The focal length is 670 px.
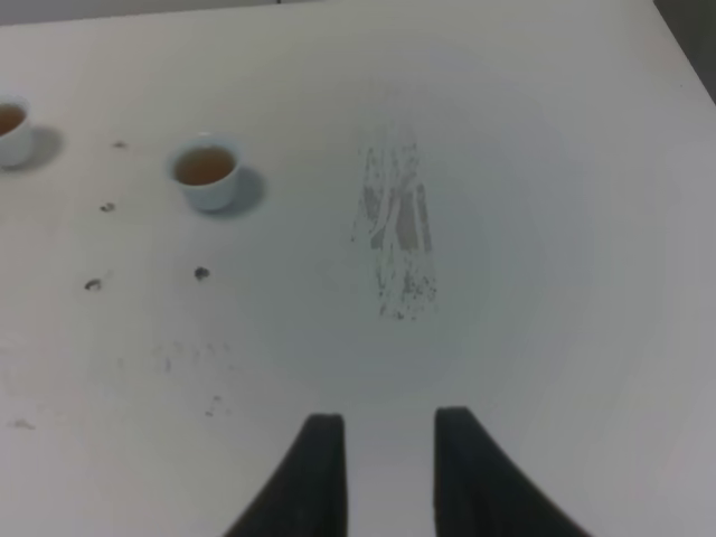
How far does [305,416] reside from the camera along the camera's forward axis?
39.3 cm

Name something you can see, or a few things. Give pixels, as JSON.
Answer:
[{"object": "teacups", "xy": [10, 119]}]

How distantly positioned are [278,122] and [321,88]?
0.057m

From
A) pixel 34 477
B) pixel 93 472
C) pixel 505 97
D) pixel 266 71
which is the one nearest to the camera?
pixel 93 472

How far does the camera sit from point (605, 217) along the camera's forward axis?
481 millimetres

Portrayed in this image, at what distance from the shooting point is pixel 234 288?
0.457 m

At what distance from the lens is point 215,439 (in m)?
0.387

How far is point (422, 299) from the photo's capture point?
44.3cm

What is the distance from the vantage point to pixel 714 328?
41.8 cm

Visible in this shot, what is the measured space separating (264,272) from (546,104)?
280 mm

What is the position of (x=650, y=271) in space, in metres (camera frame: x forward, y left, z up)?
(0.449, -0.195, 0.001)

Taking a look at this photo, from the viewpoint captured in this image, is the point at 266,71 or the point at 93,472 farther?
the point at 266,71

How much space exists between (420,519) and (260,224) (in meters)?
0.240

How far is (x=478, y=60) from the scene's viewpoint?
0.609 m

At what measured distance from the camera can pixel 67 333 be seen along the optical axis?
0.441 metres

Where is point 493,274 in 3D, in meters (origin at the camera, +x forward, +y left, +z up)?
(0.453, -0.093, -0.001)

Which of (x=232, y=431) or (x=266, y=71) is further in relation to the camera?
(x=266, y=71)

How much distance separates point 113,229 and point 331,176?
0.548 feet
